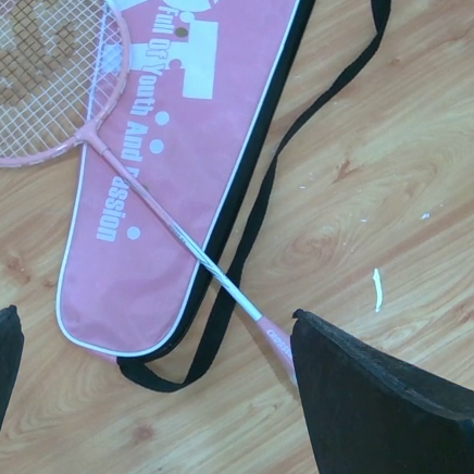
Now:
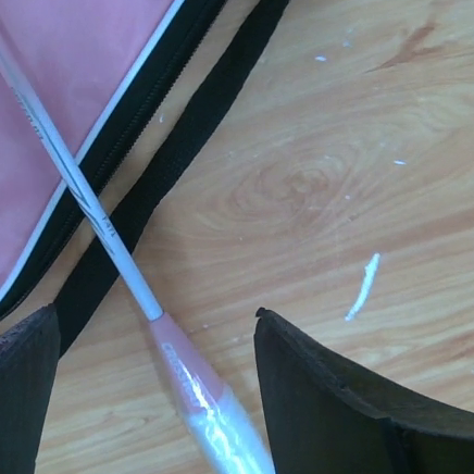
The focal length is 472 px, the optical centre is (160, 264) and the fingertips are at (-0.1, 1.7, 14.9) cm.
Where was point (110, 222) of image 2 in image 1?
[224, 274]
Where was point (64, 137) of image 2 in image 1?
[195, 240]
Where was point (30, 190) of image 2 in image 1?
[183, 270]
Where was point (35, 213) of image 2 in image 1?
[186, 280]
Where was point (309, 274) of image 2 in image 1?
[341, 288]
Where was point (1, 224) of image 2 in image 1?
[171, 289]
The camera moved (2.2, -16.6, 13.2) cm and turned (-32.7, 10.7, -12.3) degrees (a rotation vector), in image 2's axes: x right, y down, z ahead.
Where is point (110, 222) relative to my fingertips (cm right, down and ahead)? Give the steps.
Same point in image 1: (224, 274)
Lens distortion: small
Corrected for the turn = (224, 274) rotated by (32.7, -10.7, 12.3) degrees = (165, -16)
Parallax in y = -16 - 222 = -238 px
Pixels from centre = -16 - 264 = -280 px
Depth = (focal length * move down - pixels from centre * move ahead) / parallax = (472 * (-16.6) - (-280) * 13.2) / (-238) = (-7835.2 - (-3696)) / (-238) = -4139.2 / (-238) = 17.4 cm
Right of the camera = (x - centre x) * depth / focal length = (110 - 160) * 17.4 / 472 = -1.8 cm
Down from the camera = (y - centre y) * depth / focal length = (222 - 264) * 17.4 / 472 = -1.5 cm
From the fingertips = (right, down, depth) - fingertips = (-1.8, -1.5, 17.4) - (-0.1, 1.7, 14.9) = (-1.7, -3.2, 2.5) cm
If I closed now, would that point be between the fingertips? no
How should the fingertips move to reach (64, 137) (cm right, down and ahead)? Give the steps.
Same point in image 1: (195, 240)
Lens distortion: small
Corrected for the turn = (195, 240) rotated by (32.7, -10.7, 12.3) degrees = (142, -73)
Parallax in y = -73 - 137 = -210 px
Pixels from centre = -73 - 264 = -337 px
Depth = (focal length * move down - pixels from centre * move ahead) / parallax = (472 * (-16.6) - (-337) * 13.2) / (-210) = (-7835.2 - (-4448.4)) / (-210) = -3386.8 / (-210) = 16.1 cm
Right of the camera = (x - centre x) * depth / focal length = (64 - 160) * 16.1 / 472 = -3.3 cm
Down from the camera = (y - centre y) * depth / focal length = (137 - 264) * 16.1 / 472 = -4.3 cm
From the fingertips = (right, down, depth) - fingertips = (-3.3, -4.3, 16.1) - (-0.1, 1.7, 14.9) = (-3.2, -6.0, 1.2) cm
If I closed now, would that point be between the fingertips? no
